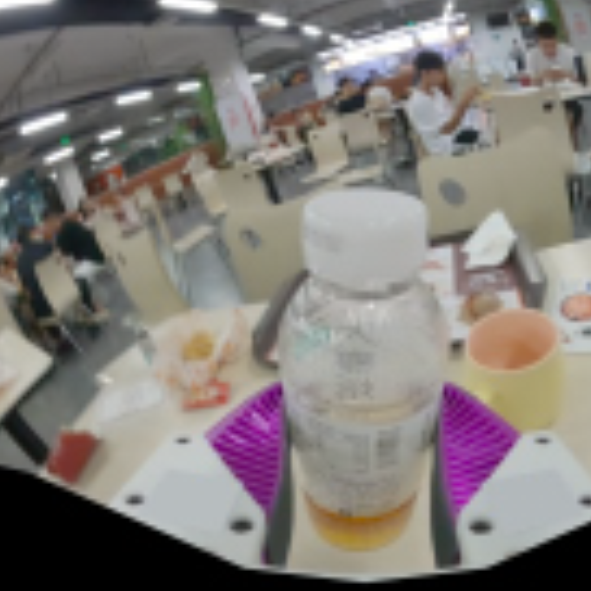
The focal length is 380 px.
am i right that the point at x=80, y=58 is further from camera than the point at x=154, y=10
Yes.
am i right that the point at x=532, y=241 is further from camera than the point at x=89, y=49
No.
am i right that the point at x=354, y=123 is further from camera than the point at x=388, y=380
Yes.
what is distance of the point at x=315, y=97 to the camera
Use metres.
7.11
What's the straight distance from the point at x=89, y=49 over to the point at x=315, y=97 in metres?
4.74
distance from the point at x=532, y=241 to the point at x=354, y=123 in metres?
3.29
